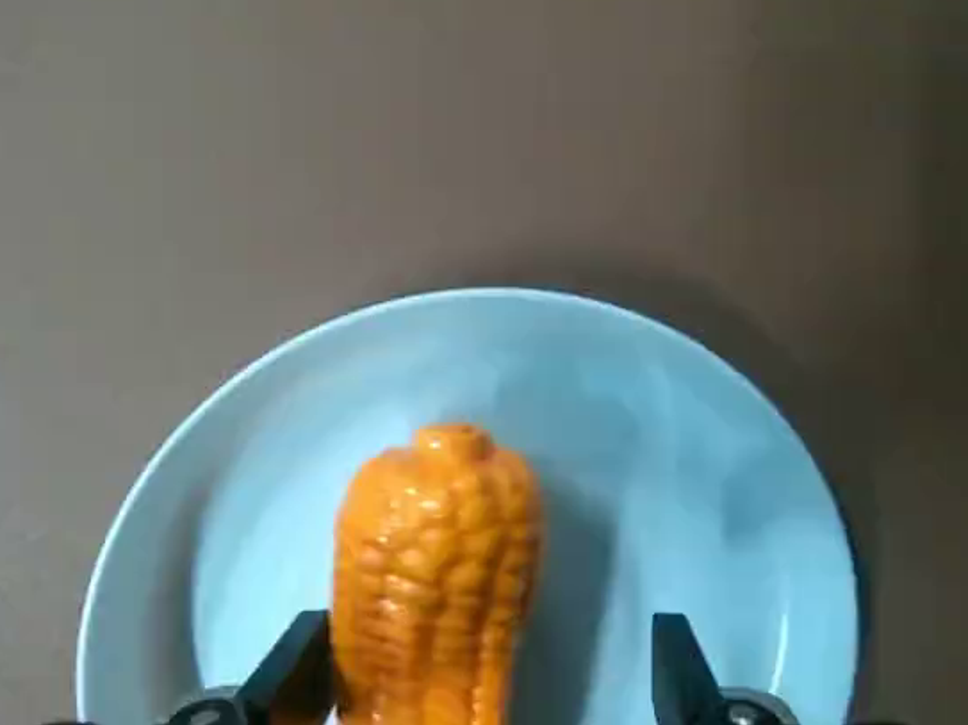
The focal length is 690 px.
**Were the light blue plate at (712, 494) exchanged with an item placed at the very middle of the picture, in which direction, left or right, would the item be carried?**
right

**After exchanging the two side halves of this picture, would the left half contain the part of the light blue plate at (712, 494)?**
yes

